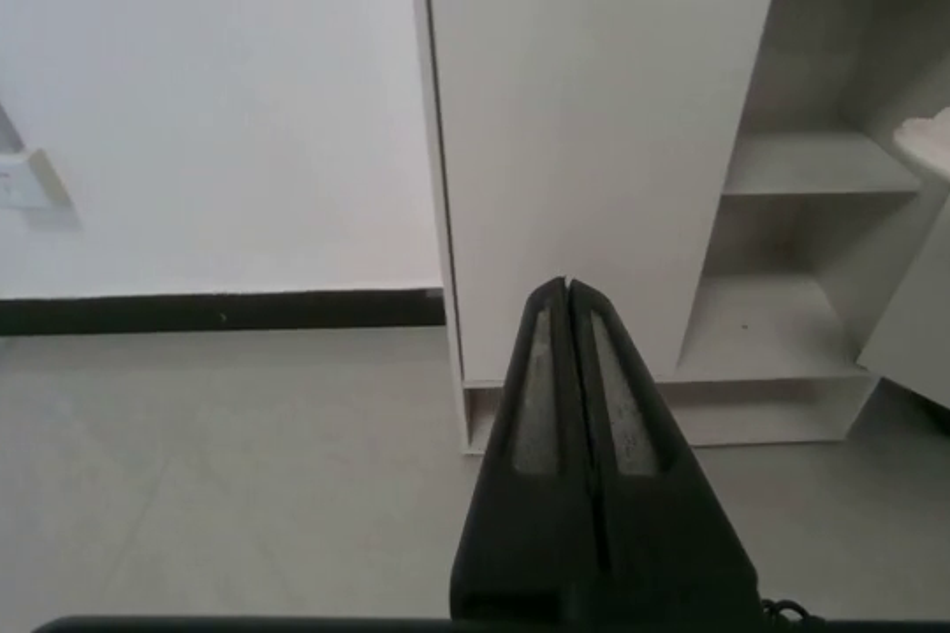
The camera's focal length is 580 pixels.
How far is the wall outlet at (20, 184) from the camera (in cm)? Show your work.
Real span ≈ 6.3 cm
Edge pixels: (17, 153), (23, 207)
Span in the image = √((23 − 17)² + (207 − 153)²) = 54 px
Distance = focal length × real span ÷ span in the image = 580 × 6.3 ÷ 54 = 67.7 cm
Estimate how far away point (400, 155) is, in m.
0.675
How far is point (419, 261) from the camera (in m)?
0.765
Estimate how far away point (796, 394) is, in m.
0.718
